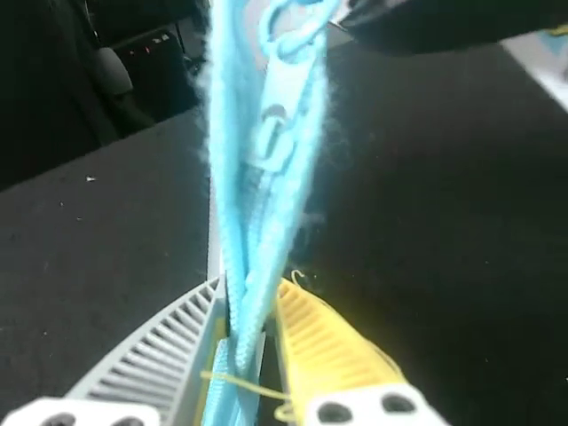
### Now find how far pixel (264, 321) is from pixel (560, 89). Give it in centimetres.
approximately 40.0 cm

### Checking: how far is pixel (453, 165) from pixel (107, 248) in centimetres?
approximately 31.1 cm

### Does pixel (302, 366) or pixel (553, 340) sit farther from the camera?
pixel (553, 340)

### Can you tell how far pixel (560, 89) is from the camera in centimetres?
approximately 37.3 cm

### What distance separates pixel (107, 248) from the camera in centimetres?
approximately 36.4 cm

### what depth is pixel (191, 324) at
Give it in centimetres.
approximately 10.1 cm

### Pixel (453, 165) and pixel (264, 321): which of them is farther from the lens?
pixel (453, 165)

